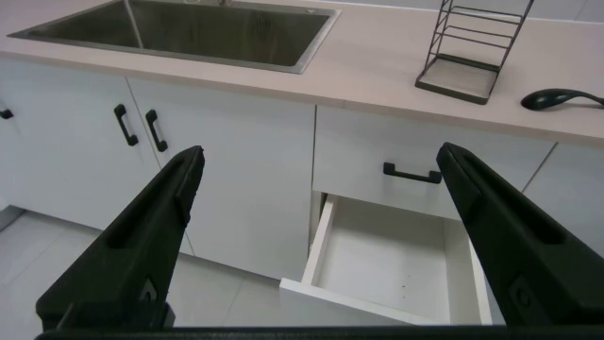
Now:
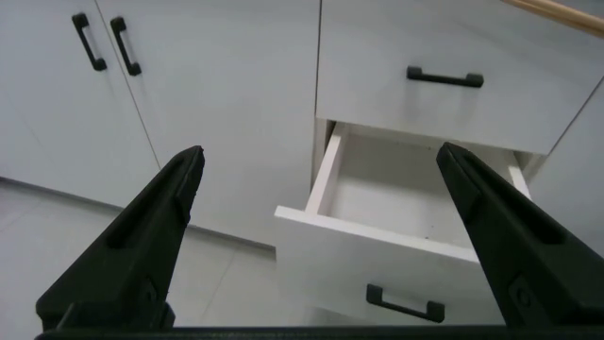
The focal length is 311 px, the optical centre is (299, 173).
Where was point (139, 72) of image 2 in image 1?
[166, 148]
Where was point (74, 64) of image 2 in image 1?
[110, 137]
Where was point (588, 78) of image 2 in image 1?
[522, 182]
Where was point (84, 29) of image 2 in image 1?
[122, 116]
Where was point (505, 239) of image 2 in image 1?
on the gripper
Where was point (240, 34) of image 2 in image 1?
[251, 130]
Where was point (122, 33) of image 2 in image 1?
[154, 122]
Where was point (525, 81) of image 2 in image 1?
hidden
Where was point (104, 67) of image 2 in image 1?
[136, 142]
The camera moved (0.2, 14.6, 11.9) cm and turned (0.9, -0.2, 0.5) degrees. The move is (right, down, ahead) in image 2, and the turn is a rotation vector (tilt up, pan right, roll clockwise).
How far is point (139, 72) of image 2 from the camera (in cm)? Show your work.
In image 1: (166, 148)
Lens distortion: small
Corrected for the turn = (166, 148) rotated by (-0.9, 0.2, -0.5) degrees = (167, 154)
Shift in y = 154 - 72 = 82 px
Pixels from centre = 154 - 173 = -19 px
Depth = (focal length * move down - pixels from centre * move ahead) / shift = (311 * 14.6 - (-19) * 11.9) / 82 = (4540.6 - (-226.1)) / 82 = 4766.7 / 82 = 58.1 cm
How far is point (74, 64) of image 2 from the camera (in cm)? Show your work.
In image 1: (110, 137)
Lens distortion: small
Corrected for the turn = (110, 137) rotated by (-0.9, 0.2, -0.5) degrees = (112, 144)
Shift in y = 144 - 64 = 80 px
Pixels from centre = 144 - 173 = -29 px
Depth = (focal length * move down - pixels from centre * move ahead) / shift = (311 * 14.6 - (-29) * 11.9) / 80 = (4540.6 - (-345.1)) / 80 = 4885.7 / 80 = 61.1 cm
